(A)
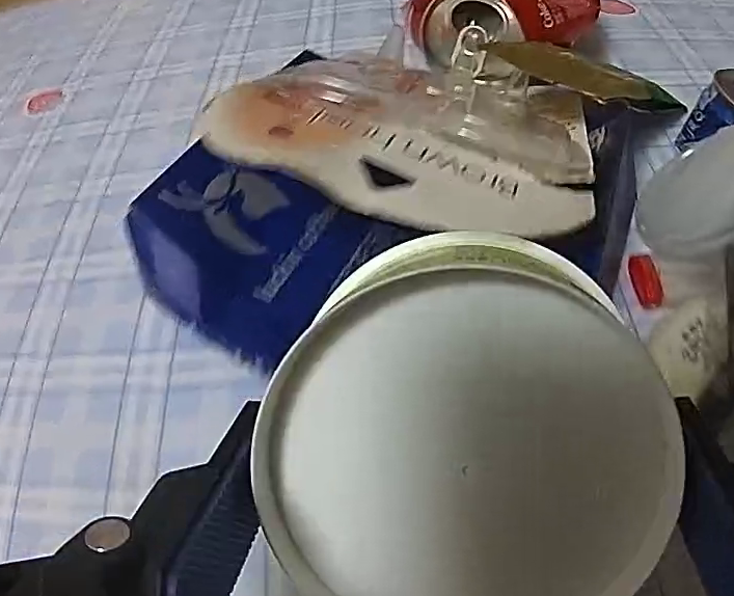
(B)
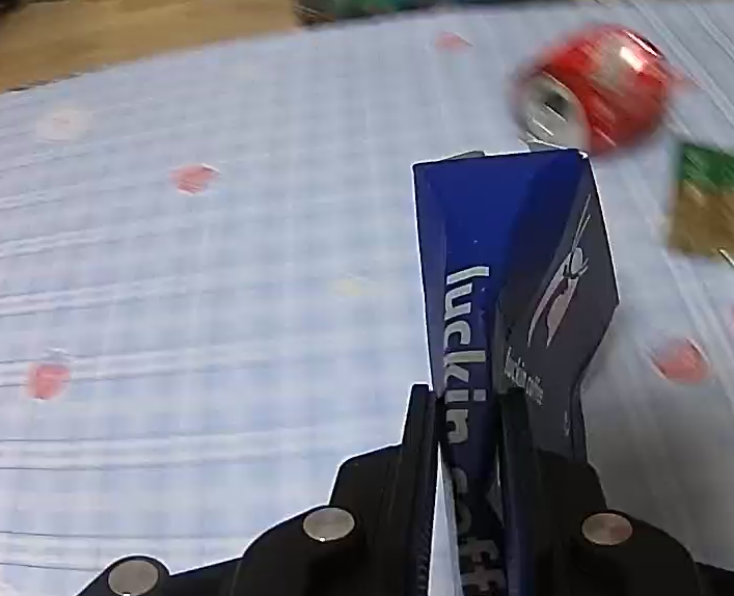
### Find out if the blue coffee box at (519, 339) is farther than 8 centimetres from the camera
Yes.

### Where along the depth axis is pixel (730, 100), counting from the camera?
39.8 centimetres.

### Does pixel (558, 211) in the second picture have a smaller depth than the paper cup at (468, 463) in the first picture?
No.

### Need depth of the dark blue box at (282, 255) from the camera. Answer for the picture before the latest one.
20.3 centimetres.

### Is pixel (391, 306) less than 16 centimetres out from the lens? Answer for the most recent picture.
No.

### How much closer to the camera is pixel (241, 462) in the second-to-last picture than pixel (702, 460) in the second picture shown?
14.2 centimetres.

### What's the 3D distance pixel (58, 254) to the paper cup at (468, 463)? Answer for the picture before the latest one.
21.5 centimetres.

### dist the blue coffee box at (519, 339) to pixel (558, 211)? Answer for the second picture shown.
4.1 centimetres.

